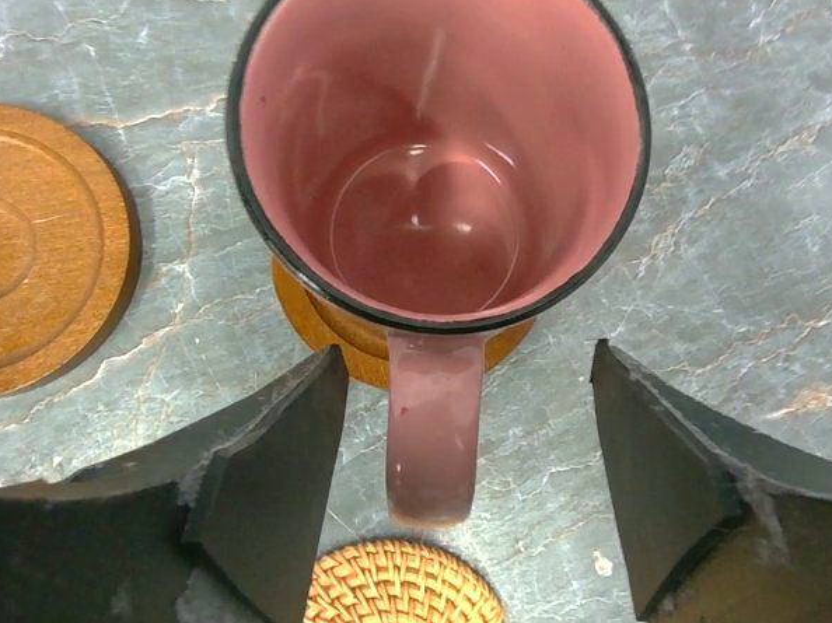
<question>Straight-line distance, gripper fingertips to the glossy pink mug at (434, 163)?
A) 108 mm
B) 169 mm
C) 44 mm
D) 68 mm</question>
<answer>A</answer>
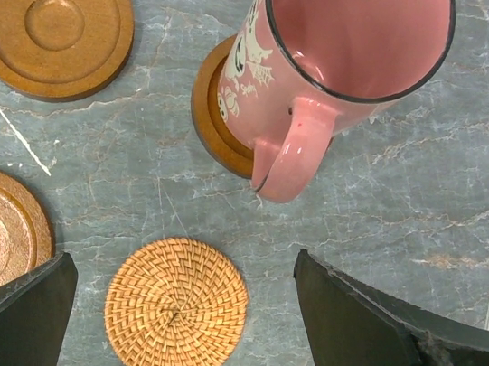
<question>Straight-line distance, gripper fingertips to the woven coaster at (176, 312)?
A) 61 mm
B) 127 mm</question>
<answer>B</answer>
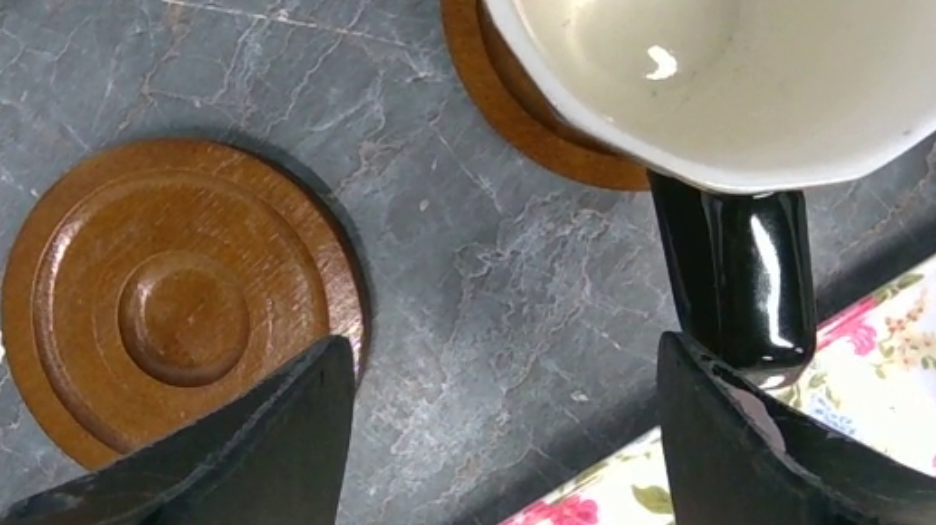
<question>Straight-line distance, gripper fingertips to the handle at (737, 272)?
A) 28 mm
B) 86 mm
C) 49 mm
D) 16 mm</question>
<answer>C</answer>
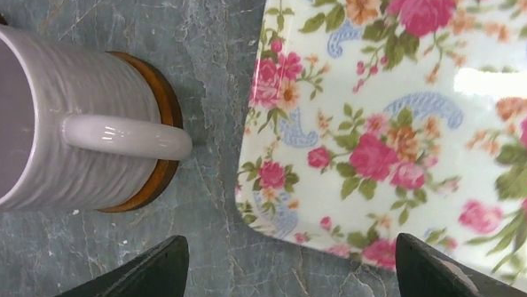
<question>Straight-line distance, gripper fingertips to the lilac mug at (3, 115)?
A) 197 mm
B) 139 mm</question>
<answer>A</answer>
